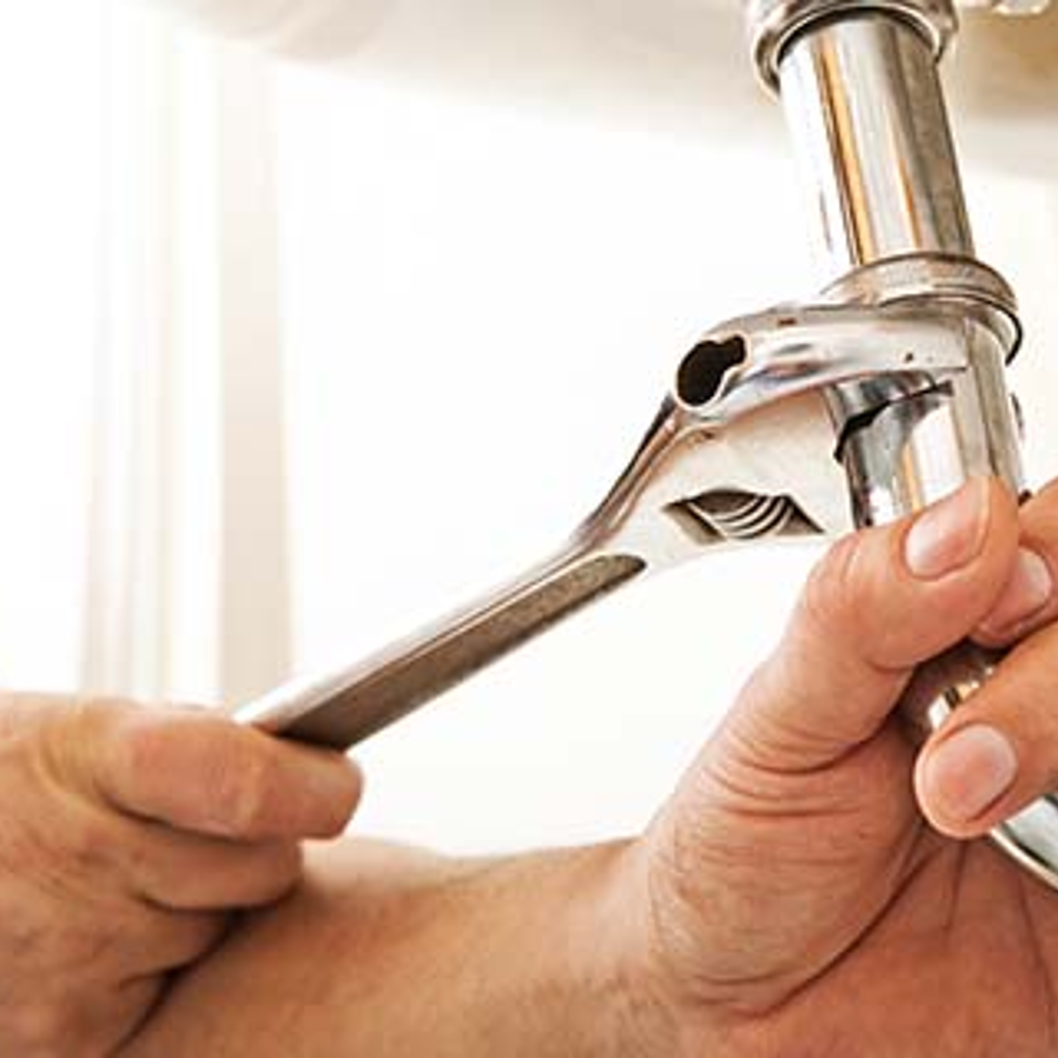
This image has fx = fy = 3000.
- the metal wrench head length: 8.1 centimetres.
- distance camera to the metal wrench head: 55.3 centimetres.
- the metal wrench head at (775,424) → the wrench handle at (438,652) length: 9.8 centimetres.
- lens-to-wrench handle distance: 60.4 centimetres.
